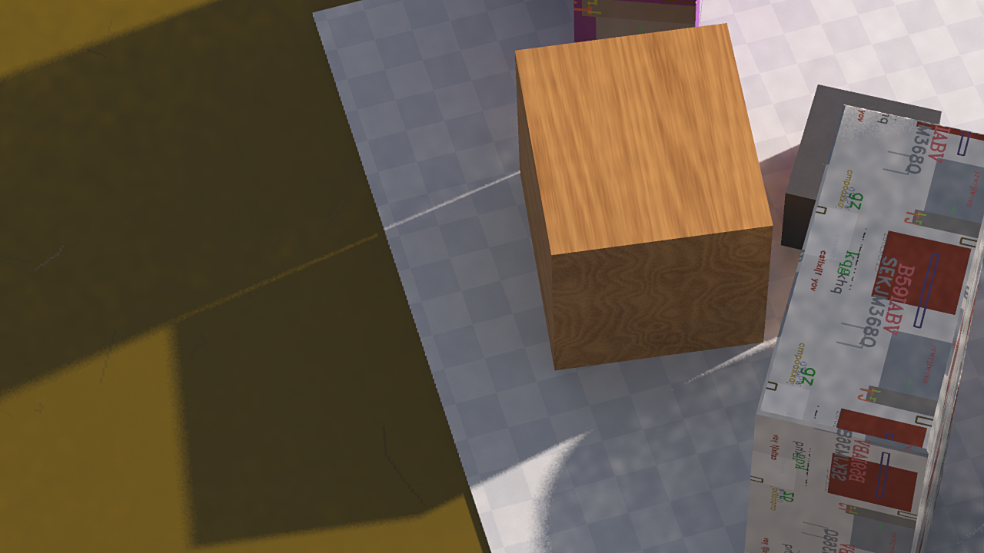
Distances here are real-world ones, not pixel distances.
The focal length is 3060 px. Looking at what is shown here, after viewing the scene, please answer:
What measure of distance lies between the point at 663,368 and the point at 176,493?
149 mm

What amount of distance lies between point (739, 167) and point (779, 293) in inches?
2.55

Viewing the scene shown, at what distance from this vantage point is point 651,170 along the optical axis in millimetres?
876

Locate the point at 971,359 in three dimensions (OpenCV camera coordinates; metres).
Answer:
(0.143, 0.025, 0.912)

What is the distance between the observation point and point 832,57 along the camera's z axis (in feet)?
3.20

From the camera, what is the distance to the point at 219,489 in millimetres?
898

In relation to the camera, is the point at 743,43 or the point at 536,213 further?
the point at 743,43

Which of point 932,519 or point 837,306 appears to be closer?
point 837,306

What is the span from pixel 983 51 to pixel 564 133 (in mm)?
165

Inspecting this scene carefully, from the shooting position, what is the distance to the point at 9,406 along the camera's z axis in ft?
3.00

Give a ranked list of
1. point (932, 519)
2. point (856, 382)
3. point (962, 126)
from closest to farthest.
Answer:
point (856, 382)
point (932, 519)
point (962, 126)

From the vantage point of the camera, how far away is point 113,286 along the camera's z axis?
937 mm

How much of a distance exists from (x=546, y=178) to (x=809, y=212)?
90 mm

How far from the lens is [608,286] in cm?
87.9

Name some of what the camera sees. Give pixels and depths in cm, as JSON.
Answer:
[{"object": "block", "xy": [643, 196], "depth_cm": 87.1}]

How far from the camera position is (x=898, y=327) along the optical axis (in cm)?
71.8

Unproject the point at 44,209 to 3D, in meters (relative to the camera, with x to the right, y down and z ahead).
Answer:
(-0.140, -0.021, 0.954)

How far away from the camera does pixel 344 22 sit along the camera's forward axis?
98.8 cm
